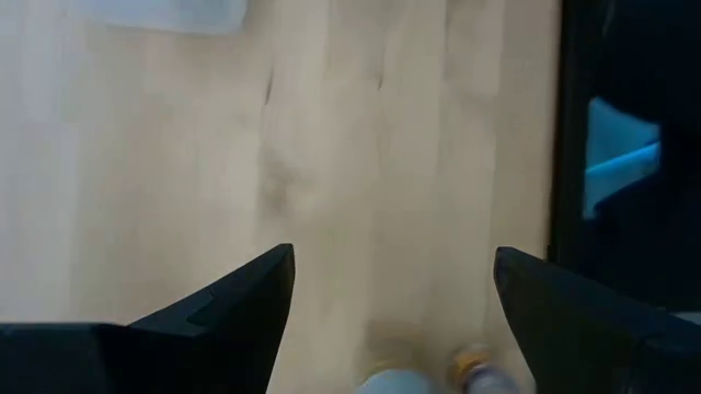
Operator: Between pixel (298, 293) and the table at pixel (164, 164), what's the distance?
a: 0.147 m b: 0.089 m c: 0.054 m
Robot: a: 0.147 m
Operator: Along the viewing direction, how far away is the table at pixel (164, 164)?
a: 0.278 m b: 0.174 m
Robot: a: 0.278 m
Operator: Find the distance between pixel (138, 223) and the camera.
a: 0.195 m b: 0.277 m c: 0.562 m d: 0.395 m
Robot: b: 0.277 m
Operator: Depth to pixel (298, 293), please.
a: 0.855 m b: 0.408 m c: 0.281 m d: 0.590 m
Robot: c: 0.281 m
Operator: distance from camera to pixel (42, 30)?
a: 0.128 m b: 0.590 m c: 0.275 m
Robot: c: 0.275 m
